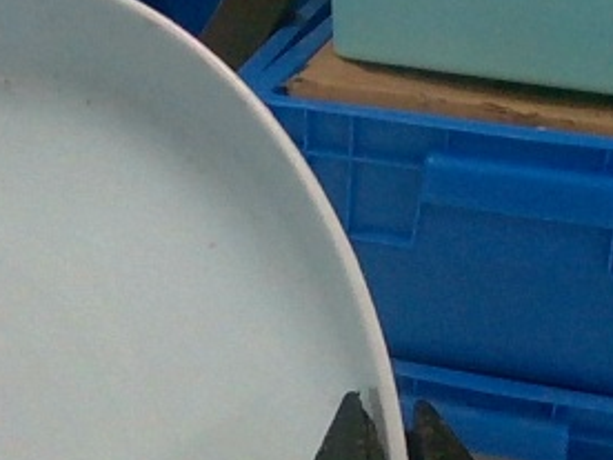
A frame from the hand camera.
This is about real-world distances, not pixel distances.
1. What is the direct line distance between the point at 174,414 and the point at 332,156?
39.2cm
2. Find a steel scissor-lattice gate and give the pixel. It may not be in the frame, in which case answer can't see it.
can't see it
